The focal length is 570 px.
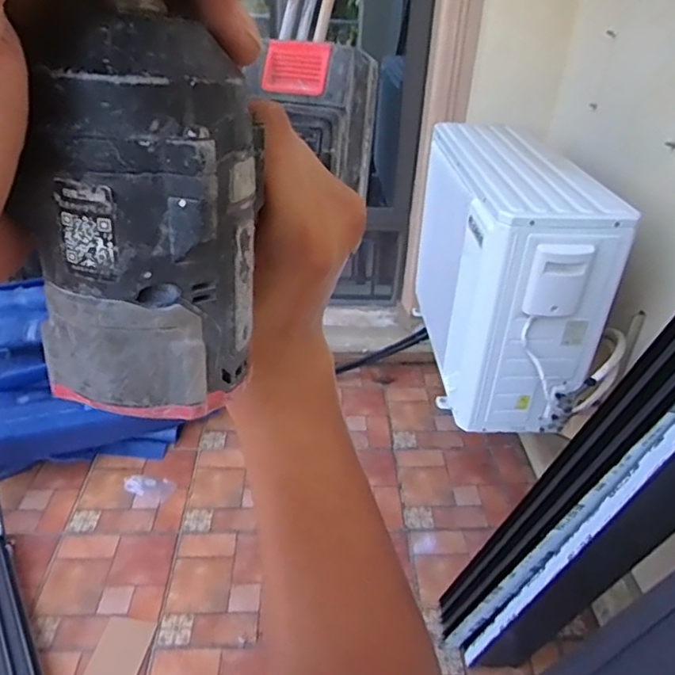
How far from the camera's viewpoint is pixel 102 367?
0.529 feet

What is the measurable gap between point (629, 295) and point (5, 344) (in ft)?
6.556

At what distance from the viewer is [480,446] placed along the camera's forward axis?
81.82 inches

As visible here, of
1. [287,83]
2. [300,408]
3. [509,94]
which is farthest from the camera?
[509,94]

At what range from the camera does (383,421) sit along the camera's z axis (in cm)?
222.5

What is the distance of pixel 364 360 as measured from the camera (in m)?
2.421

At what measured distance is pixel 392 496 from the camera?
6.351 ft

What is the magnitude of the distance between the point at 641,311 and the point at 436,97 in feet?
3.525

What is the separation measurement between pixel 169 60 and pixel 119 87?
14 mm

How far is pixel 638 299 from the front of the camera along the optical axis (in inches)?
59.35

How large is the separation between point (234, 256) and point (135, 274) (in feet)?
0.092

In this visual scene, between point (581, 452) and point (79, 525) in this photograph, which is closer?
point (581, 452)

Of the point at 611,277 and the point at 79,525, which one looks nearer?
the point at 611,277

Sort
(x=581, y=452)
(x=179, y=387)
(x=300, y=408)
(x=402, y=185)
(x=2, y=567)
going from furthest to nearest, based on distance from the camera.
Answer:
(x=402, y=185), (x=2, y=567), (x=581, y=452), (x=300, y=408), (x=179, y=387)

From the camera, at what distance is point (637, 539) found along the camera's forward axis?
1.116 meters

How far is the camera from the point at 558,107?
1863 millimetres

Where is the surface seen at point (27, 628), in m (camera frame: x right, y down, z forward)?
(-0.838, 0.786, 1.533)

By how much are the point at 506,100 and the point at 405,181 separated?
1.668ft

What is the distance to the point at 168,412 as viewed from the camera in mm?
169

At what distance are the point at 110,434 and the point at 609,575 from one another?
5.397ft

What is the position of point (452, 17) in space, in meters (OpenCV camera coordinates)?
(0.386, -1.070, 1.900)

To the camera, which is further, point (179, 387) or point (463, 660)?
point (463, 660)

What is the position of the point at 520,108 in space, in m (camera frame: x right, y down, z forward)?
(0.633, -0.788, 1.957)
